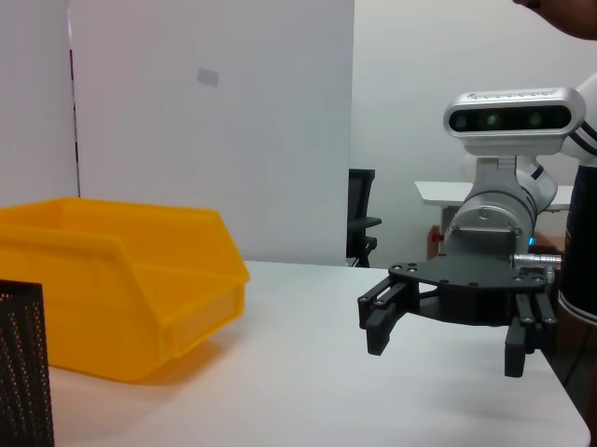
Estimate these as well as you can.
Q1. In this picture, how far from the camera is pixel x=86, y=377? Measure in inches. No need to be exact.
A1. ~18 inches

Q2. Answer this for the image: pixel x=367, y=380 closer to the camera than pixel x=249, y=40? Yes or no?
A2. Yes

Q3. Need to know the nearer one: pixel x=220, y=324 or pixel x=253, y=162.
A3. Pixel x=220, y=324

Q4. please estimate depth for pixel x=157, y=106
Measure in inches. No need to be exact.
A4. ~33 inches

